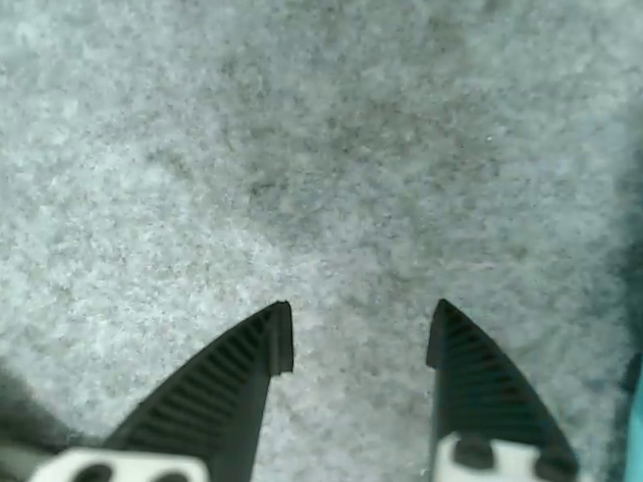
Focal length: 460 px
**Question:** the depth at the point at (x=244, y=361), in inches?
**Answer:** 4.1 inches

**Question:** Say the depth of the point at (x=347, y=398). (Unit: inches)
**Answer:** 7.0 inches

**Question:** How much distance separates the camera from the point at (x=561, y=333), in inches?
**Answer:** 6.6 inches

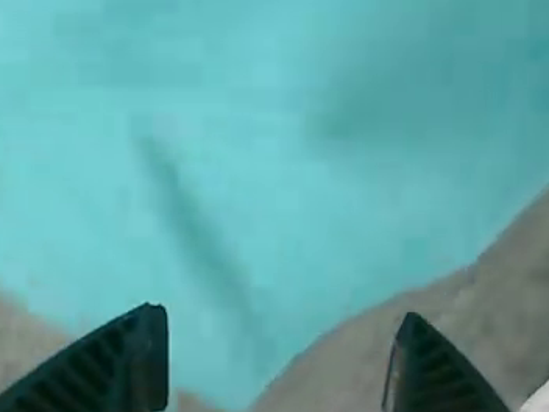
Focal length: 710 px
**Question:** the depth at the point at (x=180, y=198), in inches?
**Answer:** 7.4 inches

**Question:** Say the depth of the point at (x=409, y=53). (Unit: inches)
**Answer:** 6.5 inches

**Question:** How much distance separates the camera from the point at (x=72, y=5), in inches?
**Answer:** 6.3 inches

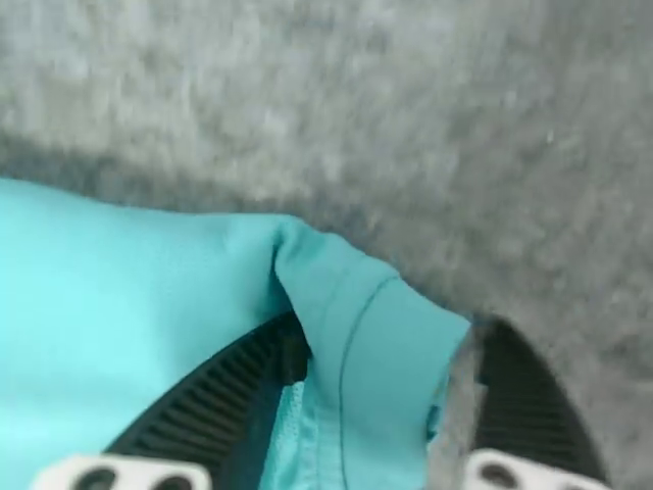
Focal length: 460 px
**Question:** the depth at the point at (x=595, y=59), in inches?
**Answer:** 4.3 inches

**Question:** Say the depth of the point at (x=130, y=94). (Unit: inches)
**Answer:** 4.6 inches

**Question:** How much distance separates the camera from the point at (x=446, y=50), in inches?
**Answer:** 4.3 inches

